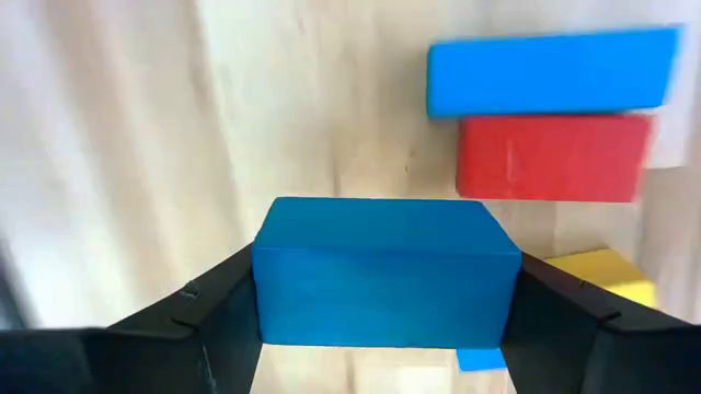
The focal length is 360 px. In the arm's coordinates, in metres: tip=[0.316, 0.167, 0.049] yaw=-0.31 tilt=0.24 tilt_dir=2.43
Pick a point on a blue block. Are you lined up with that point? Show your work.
Blue block: at (386, 273)
Where the gripper would land: (383, 254)
Gap right in the image ≈ 0.004 m
Gap up in the image ≈ 0.008 m (measured parallel to the ground, though from here the point appears below the landing spot)
Image right, in the arm's axes = (cos(yaw), sin(yaw)) = (cos(-0.31), sin(-0.31)) = (0.952, -0.305)
Image up, in the arm's axes = (-sin(yaw), cos(yaw)) = (0.305, 0.952)
Move = gap right × image right + gap up × image up = 0.004 × (0.952, -0.305) + 0.008 × (0.305, 0.952) = (0.006, 0.006) m
Goal = tip + move = (0.316, 0.167) + (0.006, 0.006) = (0.322, 0.173) m
Length of the move = √(0.006² + 0.006²) = 0.008 m
Lined up (within 0.02 m)? 0.008 < 0.02, so yes
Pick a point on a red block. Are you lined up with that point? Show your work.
Red block: at (533, 158)
Where the gripper would land: (383, 254)
Gap right in the image ≈ 0.050 m
Gap up in the image ≈ 0.025 m
Image right, in the arm's axes = (cos(yaw), sin(yaw)) = (cos(-0.31), sin(-0.31)) = (0.952, -0.305)
Image up, in the arm's axes = (-sin(yaw), cos(yaw)) = (0.305, 0.952)
Move = gap right × image right + gap up × image up = 0.050 × (0.952, -0.305) + 0.025 × (0.305, 0.952) = (0.055, 0.009) m
Goal = tip + move = (0.316, 0.167) + (0.055, 0.009) = (0.371, 0.176) m
Length of the move = √(0.055² + 0.009²) = 0.056 m
Lined up (within 0.02 m)? 0.056 ≥ 0.02, so no
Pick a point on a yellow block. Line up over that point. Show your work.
Yellow block: at (599, 267)
Where the gripper would land: (383, 254)
Gap right in the image ≈ 0.082 m
Gap up in the image ≈ -0.019 m
Image right, in the arm's axes = (cos(yaw), sin(yaw)) = (cos(-0.31), sin(-0.31)) = (0.952, -0.305)
Image up, in the arm's axes = (-sin(yaw), cos(yaw)) = (0.305, 0.952)
Move = gap right × image right + gap up × image up = 0.082 × (0.952, -0.305) + (-0.019) × (0.305, 0.952) = (0.072, -0.043) m
Goal = tip + move = (0.316, 0.167) + (0.072, -0.043) = (0.388, 0.124) m
Length of the move = √(0.072² + (-0.043)²) = 0.084 m
Lined up before the move (within 0.02 m)? 0.084 ≥ 0.02, so no
